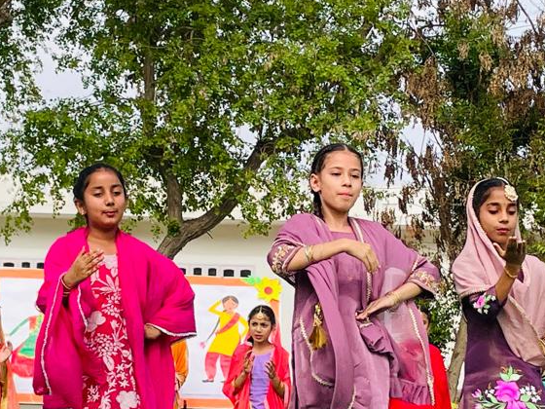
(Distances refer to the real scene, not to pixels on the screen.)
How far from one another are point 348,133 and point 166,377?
952 cm

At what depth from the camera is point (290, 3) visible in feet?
52.2

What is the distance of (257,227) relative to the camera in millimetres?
16258

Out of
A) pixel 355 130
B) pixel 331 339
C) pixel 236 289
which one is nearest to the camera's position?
pixel 331 339

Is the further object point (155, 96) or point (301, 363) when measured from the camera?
point (155, 96)

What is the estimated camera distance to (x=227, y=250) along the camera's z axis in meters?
24.8

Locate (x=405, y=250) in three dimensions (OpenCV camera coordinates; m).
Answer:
(0.56, 0.20, 5.73)

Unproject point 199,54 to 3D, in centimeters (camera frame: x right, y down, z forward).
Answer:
(-85, -177, 1620)

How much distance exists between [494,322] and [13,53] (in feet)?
40.4

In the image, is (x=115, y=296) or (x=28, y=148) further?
(x=28, y=148)

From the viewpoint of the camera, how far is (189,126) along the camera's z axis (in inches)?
625

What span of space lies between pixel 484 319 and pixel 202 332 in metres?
13.6

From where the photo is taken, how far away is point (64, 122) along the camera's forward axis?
52.7 feet

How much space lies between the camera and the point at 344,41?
52.1ft

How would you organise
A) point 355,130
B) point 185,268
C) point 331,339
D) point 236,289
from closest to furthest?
point 331,339 < point 355,130 < point 236,289 < point 185,268

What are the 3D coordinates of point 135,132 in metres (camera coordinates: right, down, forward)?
(-1.62, -0.84, 16.24)

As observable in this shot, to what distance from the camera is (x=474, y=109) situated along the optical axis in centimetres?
1727

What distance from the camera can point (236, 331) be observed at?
754 inches

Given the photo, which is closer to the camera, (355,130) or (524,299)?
(524,299)

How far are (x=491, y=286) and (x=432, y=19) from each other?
1236 cm

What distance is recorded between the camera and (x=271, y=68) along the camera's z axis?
15.6 meters

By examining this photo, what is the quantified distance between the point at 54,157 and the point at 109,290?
1013cm

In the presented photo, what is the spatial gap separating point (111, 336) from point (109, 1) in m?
11.4
